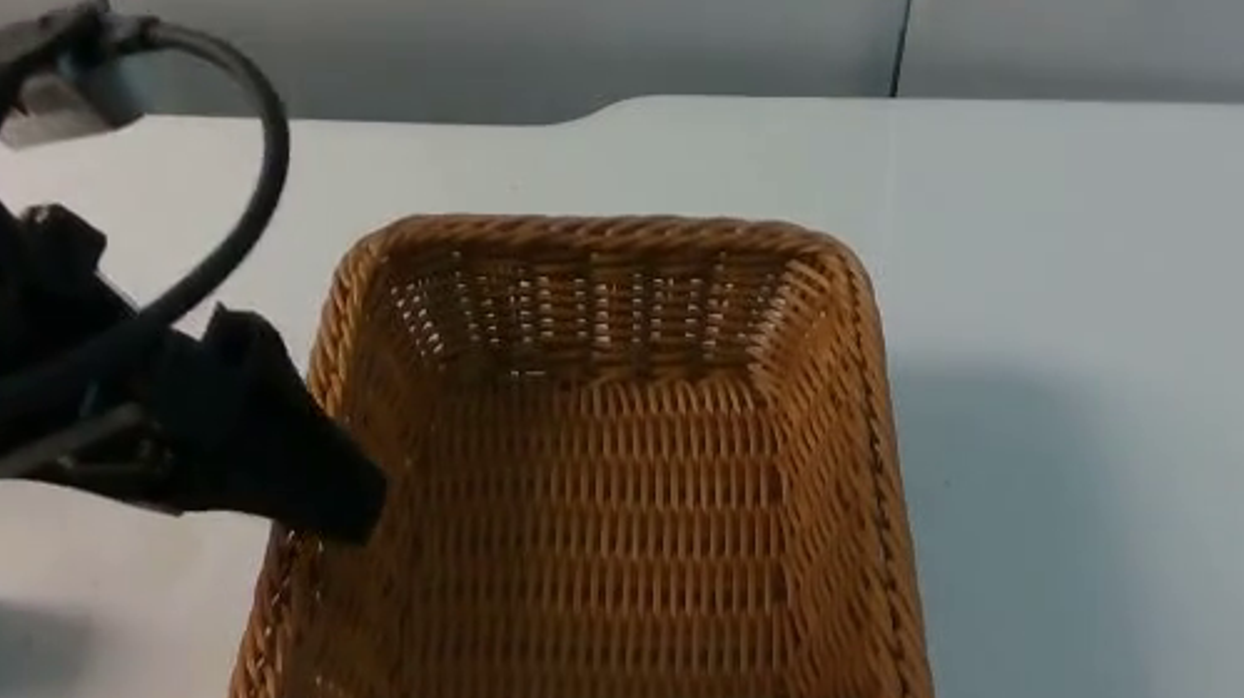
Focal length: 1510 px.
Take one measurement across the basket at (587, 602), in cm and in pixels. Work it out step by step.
True size ≈ 20.4 cm
Edge pixels: (256, 591), (919, 600)
Apparent size = √((919 - 256)² + (600 - 591)²) = 663 px
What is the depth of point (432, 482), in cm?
57.7
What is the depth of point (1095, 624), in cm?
53.2
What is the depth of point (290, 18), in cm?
80.8
